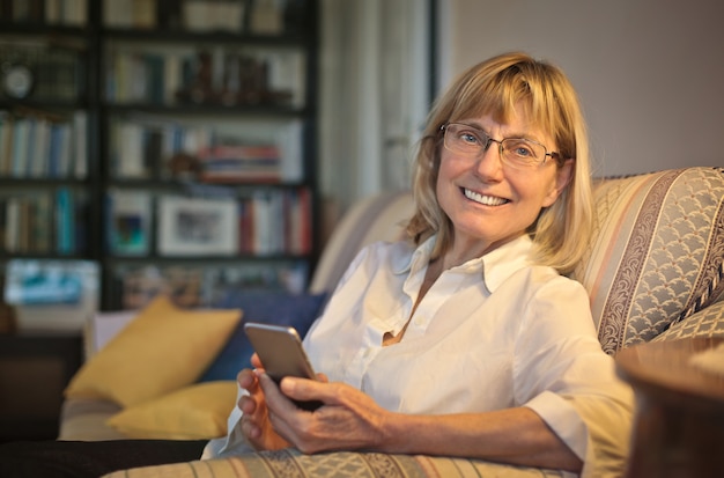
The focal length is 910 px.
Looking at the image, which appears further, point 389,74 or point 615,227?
point 389,74

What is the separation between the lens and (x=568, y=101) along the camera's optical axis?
1437mm

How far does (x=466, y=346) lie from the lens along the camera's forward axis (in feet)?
4.33

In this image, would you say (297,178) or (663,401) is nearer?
(663,401)

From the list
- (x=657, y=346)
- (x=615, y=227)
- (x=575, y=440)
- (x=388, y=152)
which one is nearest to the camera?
(x=657, y=346)

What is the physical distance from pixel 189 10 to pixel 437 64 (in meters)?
1.59

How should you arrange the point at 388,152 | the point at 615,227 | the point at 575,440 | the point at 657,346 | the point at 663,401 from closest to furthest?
the point at 663,401 → the point at 657,346 → the point at 575,440 → the point at 615,227 → the point at 388,152

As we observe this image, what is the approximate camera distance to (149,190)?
4551mm

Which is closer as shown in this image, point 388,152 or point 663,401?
point 663,401

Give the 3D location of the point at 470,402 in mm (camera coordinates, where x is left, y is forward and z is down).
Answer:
(-154, 1291, 232)

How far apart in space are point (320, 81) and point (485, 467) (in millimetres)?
3836

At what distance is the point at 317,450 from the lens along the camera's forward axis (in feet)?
3.69

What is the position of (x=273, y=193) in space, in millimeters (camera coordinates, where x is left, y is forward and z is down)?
(427, 4379, -217)

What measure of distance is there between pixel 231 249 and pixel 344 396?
3296 mm

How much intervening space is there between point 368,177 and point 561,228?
2.67 metres

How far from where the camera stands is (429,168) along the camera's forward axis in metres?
1.71

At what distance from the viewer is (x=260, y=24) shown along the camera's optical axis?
14.3 ft

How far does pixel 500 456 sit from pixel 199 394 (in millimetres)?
1062

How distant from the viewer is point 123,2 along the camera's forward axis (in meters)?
4.50

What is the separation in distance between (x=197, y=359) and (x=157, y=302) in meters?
0.43

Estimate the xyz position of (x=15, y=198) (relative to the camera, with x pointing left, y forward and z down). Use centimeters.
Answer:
(168, 440, -20)

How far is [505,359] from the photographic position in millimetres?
1280

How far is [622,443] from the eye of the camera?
43.0 inches
